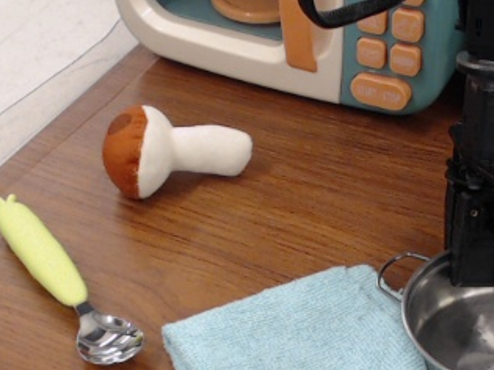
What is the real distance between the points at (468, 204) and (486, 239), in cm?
2.5
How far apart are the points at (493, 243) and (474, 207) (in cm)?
2.8
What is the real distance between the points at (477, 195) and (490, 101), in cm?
4.3
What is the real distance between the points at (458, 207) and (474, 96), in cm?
5.7
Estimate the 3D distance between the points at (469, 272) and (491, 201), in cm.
3.8
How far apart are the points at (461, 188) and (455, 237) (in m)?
0.025
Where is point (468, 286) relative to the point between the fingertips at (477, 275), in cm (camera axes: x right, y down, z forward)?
-0.6, 0.6, -1.1
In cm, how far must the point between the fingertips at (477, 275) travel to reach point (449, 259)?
1.6
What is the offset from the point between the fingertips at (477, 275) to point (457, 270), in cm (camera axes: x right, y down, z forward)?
-1.2, -0.2, -1.1
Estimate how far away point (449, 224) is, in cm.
47.2
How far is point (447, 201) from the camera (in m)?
0.472
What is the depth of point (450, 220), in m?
0.468
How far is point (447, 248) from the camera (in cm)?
47.9
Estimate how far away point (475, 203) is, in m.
0.437
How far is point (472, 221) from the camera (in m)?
0.441
